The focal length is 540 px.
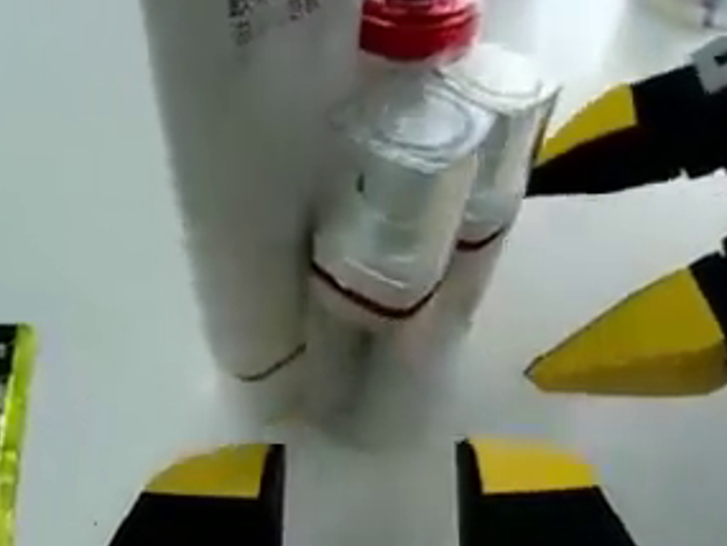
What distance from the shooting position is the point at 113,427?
0.171 metres

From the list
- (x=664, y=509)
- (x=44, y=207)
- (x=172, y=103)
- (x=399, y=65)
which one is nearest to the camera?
(x=172, y=103)

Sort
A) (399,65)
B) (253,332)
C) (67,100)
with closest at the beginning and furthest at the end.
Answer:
1. (399,65)
2. (253,332)
3. (67,100)

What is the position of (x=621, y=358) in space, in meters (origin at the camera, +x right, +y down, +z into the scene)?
(0.055, 0.019, 0.106)

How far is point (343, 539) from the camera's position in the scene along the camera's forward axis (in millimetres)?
159

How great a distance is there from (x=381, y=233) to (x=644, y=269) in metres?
0.205

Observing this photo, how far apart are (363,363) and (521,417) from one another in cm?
8.9

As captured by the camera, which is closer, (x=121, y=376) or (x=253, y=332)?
(x=253, y=332)

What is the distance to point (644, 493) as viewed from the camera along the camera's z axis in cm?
17.6

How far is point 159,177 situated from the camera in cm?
25.5

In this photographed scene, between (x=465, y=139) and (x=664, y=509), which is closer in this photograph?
(x=465, y=139)

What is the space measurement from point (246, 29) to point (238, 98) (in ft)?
0.041

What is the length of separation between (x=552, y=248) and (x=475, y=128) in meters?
0.171

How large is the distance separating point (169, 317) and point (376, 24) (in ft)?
0.464

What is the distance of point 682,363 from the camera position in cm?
9.6

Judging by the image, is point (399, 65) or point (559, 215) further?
point (559, 215)

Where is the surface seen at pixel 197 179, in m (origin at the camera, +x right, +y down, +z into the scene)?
(-0.032, -0.017, 0.099)

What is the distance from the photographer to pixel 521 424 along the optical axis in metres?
0.193

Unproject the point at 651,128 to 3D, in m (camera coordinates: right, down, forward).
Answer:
(0.084, -0.040, 0.137)

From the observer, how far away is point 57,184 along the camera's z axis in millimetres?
241

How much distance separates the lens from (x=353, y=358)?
13.8 cm

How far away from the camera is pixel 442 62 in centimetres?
11.7
